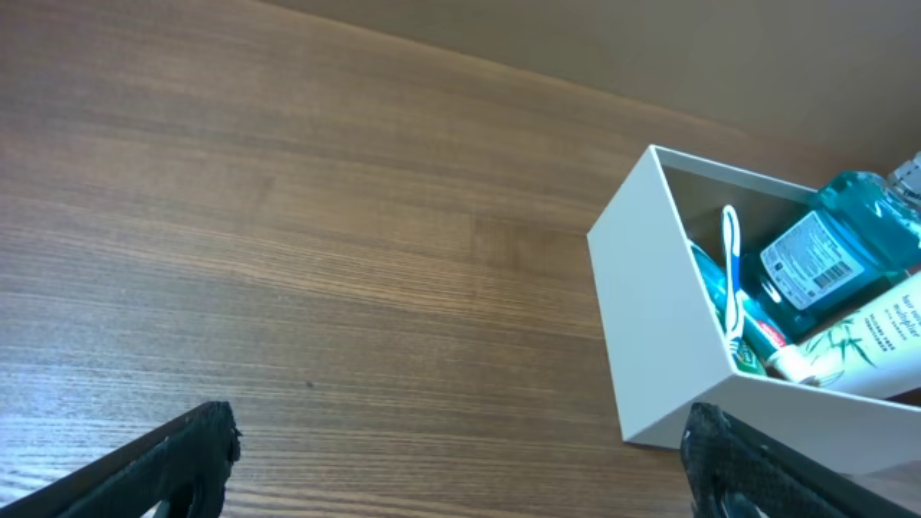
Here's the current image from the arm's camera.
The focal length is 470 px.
how much further forward from the jaw tips to the bottle at (849,246)
Answer in m. A rough figure will do. Leave out the unit.
0.23

I need to line up with the bottle at (849,246). How far sideways? Answer in m. A rough figure will do.
0.28 right

